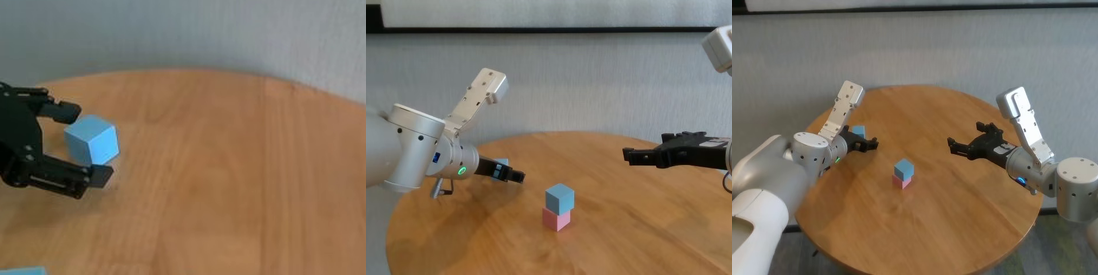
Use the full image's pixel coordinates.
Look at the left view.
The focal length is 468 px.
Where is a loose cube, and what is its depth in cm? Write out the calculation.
Position in the image: (91, 140)
Edges: (67, 143), (117, 136)
Size in the image = √((117 - 67)² + (143 - 136)²) = 50 px
Physical size ≈ 4.1 cm
Distance from the camera = focal length × physical size / size in the image = 468 × 4.1 / 50 = 38.4 cm
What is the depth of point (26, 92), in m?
0.368
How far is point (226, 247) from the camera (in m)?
0.340
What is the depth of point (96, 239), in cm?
33.8
